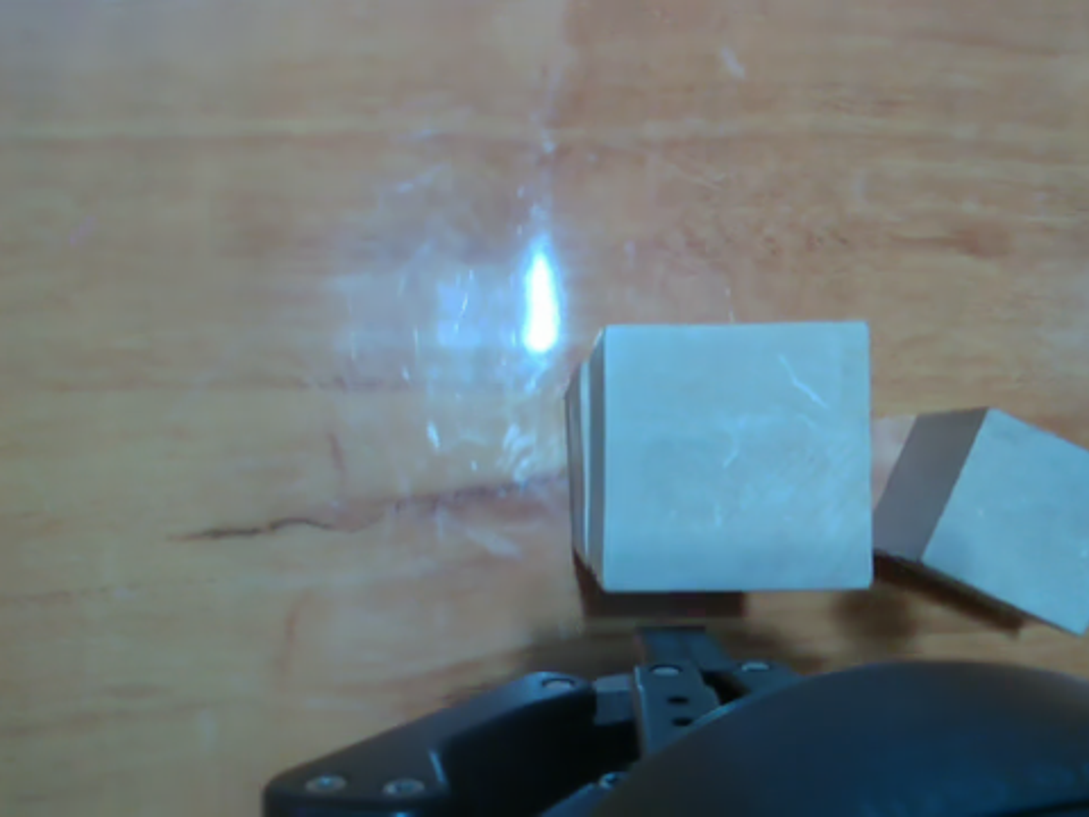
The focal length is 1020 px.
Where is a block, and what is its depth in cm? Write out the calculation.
Location: (718, 409)
Opposite edges: (716, 324), (720, 587)
Span in the image = √((720 - 716)² + (587 - 324)²) = 263 px
Real span ≈ 5.7 cm
Depth = focal length · real span / span in the image = 1020 · 5.7 / 263 = 22.1 cm
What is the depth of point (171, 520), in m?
0.404
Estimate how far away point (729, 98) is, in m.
0.407
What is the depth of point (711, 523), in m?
0.223
